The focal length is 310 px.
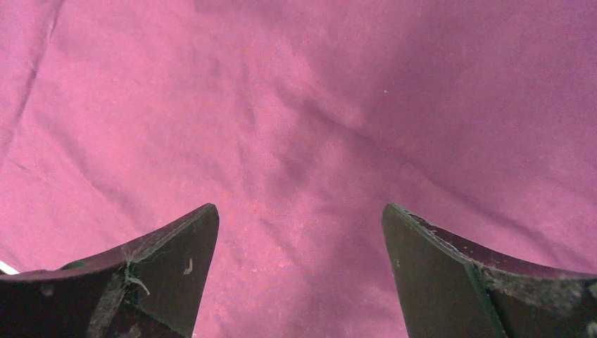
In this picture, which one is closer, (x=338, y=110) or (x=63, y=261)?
(x=338, y=110)

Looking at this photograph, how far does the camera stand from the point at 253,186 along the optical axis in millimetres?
251

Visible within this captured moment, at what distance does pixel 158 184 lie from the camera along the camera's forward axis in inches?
10.43

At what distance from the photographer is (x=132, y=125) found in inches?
10.28

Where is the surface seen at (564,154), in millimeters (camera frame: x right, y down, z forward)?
(186, -13, 212)

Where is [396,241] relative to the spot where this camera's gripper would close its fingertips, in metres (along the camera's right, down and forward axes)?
(0.041, 0.011, -0.021)

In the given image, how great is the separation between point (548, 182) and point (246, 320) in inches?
10.41

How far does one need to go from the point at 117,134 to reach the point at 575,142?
0.36 m

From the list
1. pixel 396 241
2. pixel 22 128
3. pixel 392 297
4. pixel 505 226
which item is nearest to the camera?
pixel 396 241

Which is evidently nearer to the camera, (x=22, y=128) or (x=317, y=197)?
(x=317, y=197)

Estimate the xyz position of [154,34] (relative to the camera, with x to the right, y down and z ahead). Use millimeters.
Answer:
(-120, -112, 246)

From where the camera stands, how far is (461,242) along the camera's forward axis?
0.308 feet

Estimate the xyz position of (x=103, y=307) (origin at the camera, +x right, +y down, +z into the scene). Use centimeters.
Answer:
(-4.2, 2.9, 6.4)

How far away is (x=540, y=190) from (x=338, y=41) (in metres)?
0.18

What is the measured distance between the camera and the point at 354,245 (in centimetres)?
24.5

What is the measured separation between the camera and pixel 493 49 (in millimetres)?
210

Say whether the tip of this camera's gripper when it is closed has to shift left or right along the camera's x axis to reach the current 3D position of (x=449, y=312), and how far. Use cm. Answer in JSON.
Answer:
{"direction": "right", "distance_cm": 4.1}

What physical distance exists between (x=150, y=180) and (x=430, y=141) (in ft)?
0.77

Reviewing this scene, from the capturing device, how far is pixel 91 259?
8.1 cm

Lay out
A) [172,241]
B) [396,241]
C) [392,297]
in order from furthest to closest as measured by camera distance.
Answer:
[392,297]
[396,241]
[172,241]

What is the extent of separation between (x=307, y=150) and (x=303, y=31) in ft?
0.29

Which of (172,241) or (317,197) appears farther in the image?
(317,197)

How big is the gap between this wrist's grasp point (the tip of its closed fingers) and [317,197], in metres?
0.10

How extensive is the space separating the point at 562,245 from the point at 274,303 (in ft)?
0.74

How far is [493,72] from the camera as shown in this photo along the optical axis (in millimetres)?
212

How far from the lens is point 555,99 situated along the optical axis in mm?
208

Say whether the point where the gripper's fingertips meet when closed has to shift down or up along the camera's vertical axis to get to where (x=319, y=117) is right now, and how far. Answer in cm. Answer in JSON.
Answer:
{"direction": "up", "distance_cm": 6.1}
